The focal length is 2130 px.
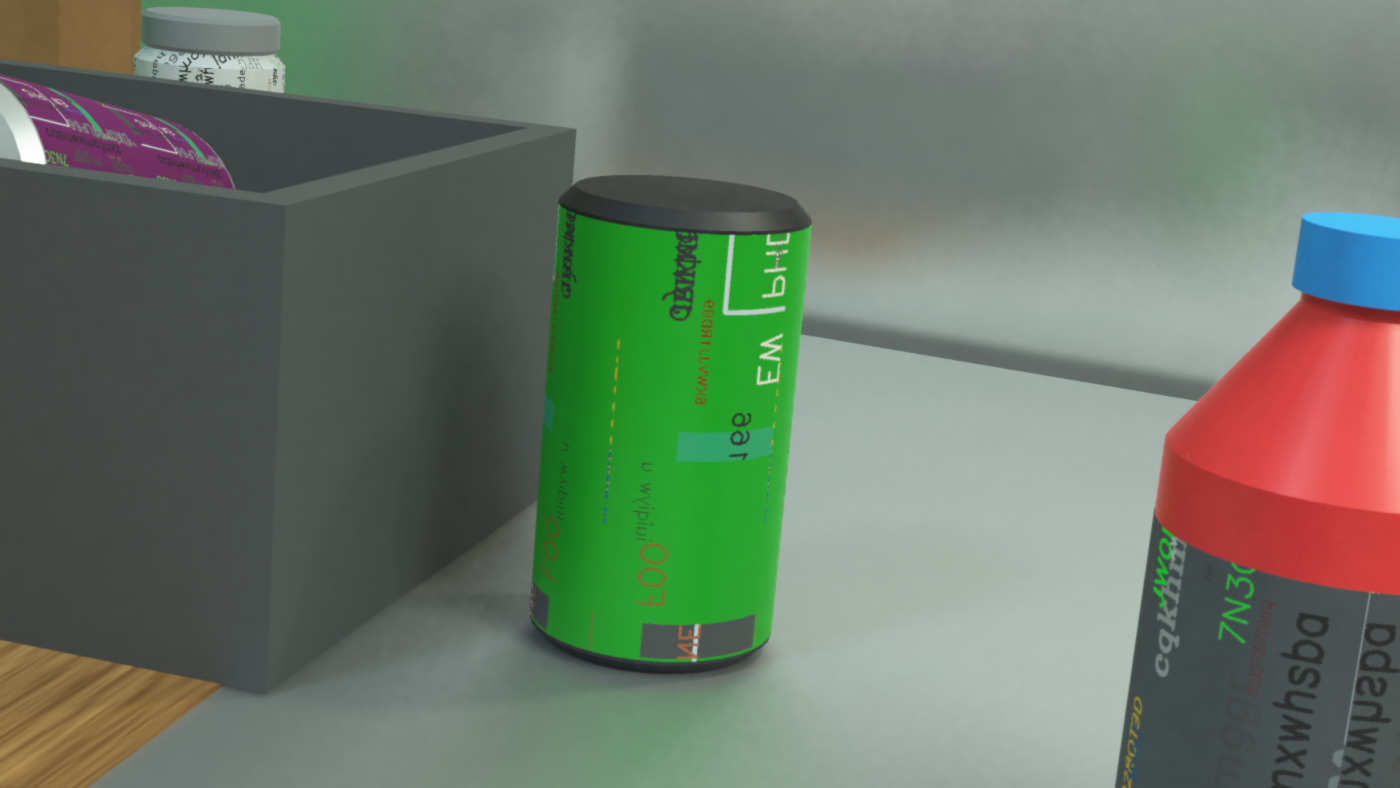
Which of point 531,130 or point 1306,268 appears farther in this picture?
point 531,130

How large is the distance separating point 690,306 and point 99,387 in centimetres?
14.4

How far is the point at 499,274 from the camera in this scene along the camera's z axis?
0.63 meters

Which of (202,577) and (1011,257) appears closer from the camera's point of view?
(202,577)

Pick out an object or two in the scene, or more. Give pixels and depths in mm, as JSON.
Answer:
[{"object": "can", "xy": [667, 420], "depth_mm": 535}]

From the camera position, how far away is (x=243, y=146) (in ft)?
2.29

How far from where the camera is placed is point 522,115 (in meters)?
1.05

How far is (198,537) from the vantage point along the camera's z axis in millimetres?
515

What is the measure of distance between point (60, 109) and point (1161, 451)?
1.456ft

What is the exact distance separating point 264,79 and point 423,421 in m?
0.36

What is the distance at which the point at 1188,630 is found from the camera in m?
0.40

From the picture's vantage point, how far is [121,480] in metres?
0.52

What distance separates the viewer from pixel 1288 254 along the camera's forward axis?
91.9 cm

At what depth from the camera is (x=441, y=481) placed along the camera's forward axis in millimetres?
610

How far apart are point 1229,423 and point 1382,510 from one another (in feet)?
0.11

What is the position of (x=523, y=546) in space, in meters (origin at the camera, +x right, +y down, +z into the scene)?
(-0.054, 0.046, 0.648)

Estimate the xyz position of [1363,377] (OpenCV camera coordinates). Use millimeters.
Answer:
(120, -3, 385)

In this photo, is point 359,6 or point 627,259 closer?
point 627,259
